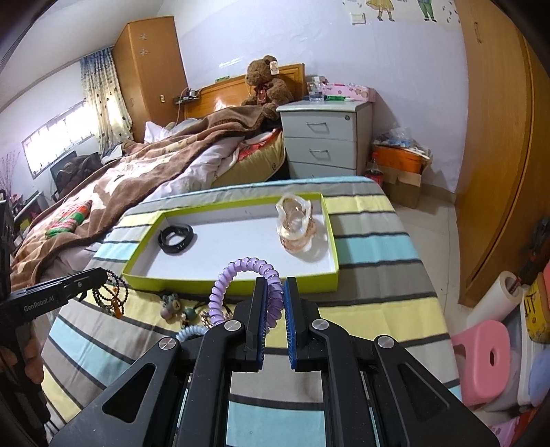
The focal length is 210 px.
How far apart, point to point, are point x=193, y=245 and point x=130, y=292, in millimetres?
~124 millimetres
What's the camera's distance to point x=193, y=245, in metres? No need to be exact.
~0.31 metres
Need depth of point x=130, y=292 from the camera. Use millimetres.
~249 millimetres
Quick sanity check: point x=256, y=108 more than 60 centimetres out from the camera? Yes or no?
yes
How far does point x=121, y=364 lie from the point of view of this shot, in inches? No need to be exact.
~6 inches
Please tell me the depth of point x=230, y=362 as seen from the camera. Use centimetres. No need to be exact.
~6 centimetres
